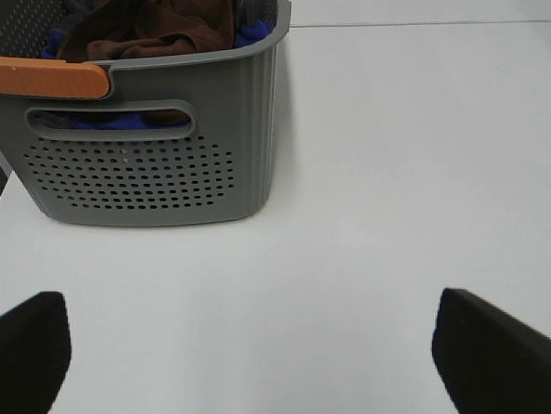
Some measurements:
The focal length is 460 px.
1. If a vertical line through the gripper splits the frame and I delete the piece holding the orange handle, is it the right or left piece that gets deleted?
left
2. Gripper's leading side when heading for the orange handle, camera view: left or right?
left
